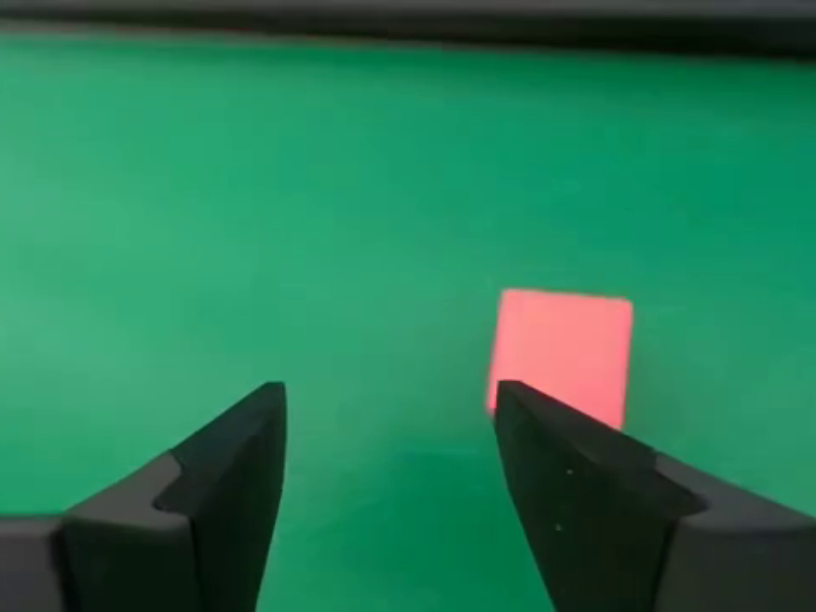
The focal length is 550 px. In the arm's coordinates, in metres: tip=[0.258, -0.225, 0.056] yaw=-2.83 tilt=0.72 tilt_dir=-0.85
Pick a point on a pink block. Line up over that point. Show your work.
Pink block: pixel (563, 351)
Going straight down, the gripper lands at: (439, 427)
Offset right in the picture ≈ 0.035 m
Offset up in the picture ≈ 0.014 m
Picture right, in the arm's axes = (cos(yaw), sin(yaw)) = (cos(-2.83), sin(-2.83)) = (-0.952, -0.307)
Picture up, in the arm's axes = (-sin(yaw), cos(yaw)) = (0.307, -0.952)
Move = offset right × picture right + offset up × picture up = 0.035 × (-0.952, -0.307) + 0.014 × (0.307, -0.952) = (-0.029, -0.024) m
New position = tip + move = (0.258, -0.225) + (-0.029, -0.024) = (0.229, -0.249) m
Distance to move = √((-0.029)² + (-0.024)²) = 0.038 m
Lined up to begin with (within 0.02 m)? 0.038 ≥ 0.02, so no
